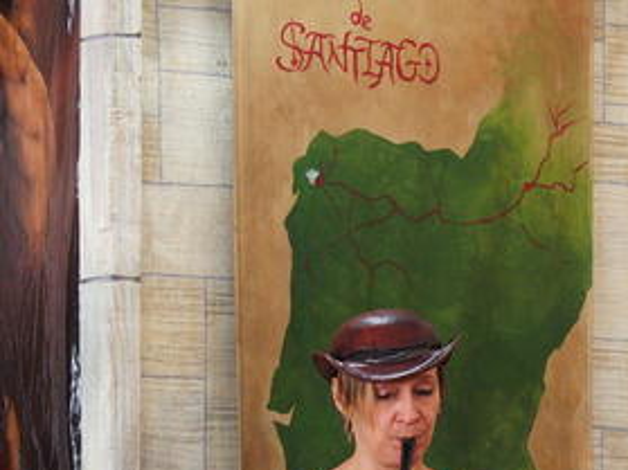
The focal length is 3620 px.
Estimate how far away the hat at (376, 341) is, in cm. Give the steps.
Edges: (314, 356), (455, 345)
Physical size ≈ 21.4 cm
Apparent size = √((455 - 314)² + (356 - 345)²) = 141 px
Depth = focal length × physical size / apparent size = 3620 × 21.4 / 141 = 549.4 cm
